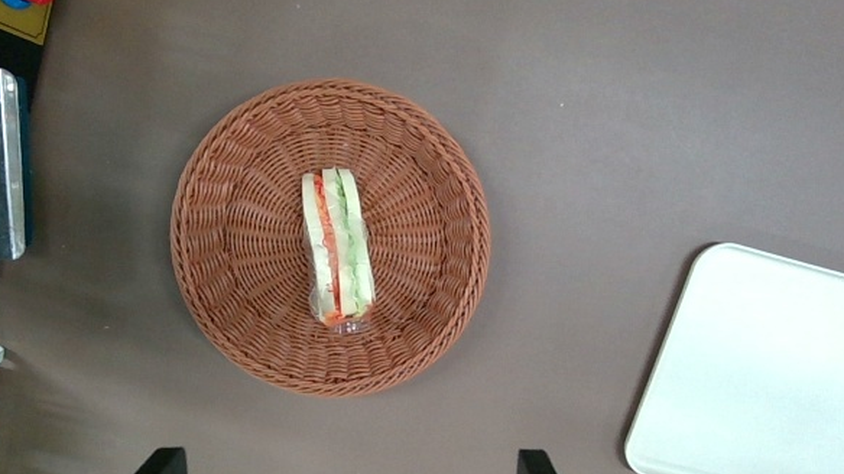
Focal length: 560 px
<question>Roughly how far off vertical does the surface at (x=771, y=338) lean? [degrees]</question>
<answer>89</answer>
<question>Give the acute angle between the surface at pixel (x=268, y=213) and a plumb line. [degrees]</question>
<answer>89</answer>
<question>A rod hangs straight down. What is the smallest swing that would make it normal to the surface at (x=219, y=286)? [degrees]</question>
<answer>55</answer>
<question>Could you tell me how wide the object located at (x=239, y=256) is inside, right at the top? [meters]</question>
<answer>0.274</answer>
